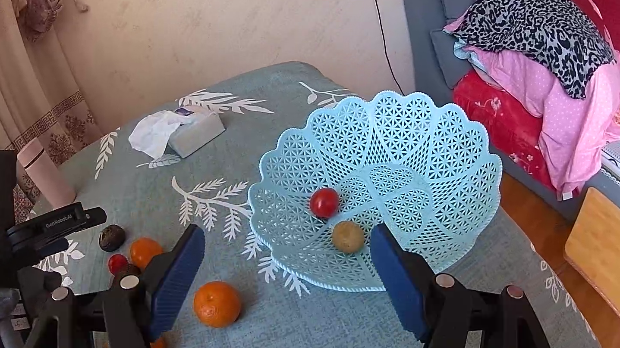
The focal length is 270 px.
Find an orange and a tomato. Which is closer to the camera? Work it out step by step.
Orange: pixel (217, 299), depth ≈ 18.1 cm
Tomato: pixel (325, 200), depth ≈ 23.9 cm
Compare the depths: 18.1 < 23.9
Closer: orange
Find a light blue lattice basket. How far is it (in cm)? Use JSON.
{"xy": [408, 163], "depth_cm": 25.9}
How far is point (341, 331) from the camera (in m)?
0.160
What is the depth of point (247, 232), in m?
0.268
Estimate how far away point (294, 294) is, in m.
0.198
